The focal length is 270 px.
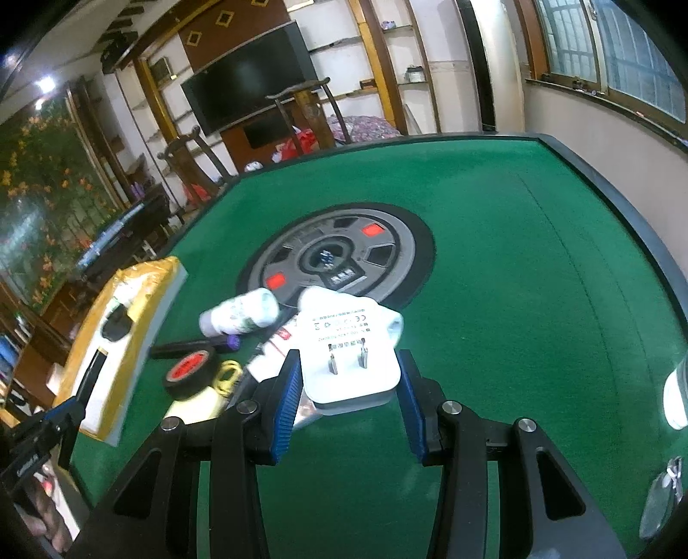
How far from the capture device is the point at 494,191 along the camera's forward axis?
30.1 centimetres

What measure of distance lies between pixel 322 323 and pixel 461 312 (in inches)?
4.94

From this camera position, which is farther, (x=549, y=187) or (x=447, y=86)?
(x=447, y=86)

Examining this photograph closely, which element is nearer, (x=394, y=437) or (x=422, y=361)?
(x=394, y=437)

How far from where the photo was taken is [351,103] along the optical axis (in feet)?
5.712

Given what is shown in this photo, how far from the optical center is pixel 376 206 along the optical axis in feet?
1.113

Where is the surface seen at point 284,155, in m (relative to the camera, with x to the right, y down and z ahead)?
(-0.481, -1.074, 1.840)

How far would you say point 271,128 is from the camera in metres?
1.968

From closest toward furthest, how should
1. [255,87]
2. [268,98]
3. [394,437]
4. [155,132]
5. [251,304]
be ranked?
[394,437] → [251,304] → [268,98] → [255,87] → [155,132]

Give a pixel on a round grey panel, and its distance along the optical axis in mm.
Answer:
(344,258), 278 mm

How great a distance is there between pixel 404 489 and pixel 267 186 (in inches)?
23.19

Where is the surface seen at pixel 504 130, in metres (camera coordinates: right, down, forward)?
(1.037, -1.066, 1.271)

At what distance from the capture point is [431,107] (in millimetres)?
1586

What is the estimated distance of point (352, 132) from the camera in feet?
5.259

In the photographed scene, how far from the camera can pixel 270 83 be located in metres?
1.576

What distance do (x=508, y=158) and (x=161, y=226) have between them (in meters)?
2.016

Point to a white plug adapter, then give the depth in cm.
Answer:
(348, 348), 11.0 cm

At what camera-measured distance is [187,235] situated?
50.1cm

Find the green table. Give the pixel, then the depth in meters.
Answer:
(516, 267), 0.206 meters

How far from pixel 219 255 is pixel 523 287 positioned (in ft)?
1.297
